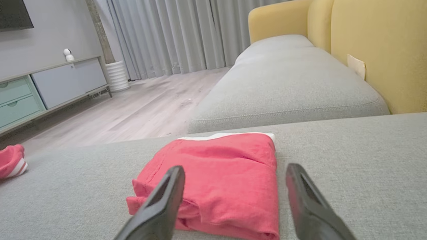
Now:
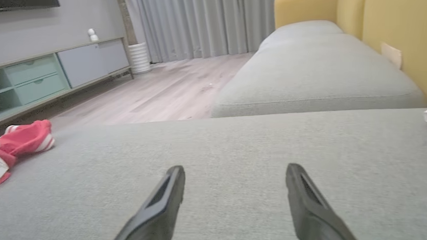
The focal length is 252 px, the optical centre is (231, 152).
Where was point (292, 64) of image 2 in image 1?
[264, 79]
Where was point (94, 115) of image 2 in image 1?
[71, 135]
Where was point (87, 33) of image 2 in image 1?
[62, 53]
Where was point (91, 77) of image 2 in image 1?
[67, 97]
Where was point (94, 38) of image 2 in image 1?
[70, 58]
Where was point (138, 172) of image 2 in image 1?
[111, 192]
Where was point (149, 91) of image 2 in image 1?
[128, 109]
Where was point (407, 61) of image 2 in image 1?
[370, 72]
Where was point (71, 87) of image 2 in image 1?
[46, 108]
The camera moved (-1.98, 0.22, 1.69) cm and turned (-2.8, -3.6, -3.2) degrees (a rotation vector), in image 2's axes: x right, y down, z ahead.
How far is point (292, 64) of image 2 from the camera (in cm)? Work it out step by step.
In image 1: (264, 79)
Lens distortion: small
Corrected for the turn = (264, 79) rotated by (2.8, 3.6, 3.2) degrees = (285, 67)
Shift in x = 285 - 292 = -7 px, too small to triangulate
Depth by eye: about 83.5 cm
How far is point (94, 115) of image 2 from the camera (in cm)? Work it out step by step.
In image 1: (71, 135)
Lens distortion: small
Corrected for the turn = (71, 135) rotated by (2.8, 3.6, 3.2) degrees = (93, 115)
Shift in x = 93 - 94 = -1 px, too small to triangulate
Depth by eye: about 204.1 cm
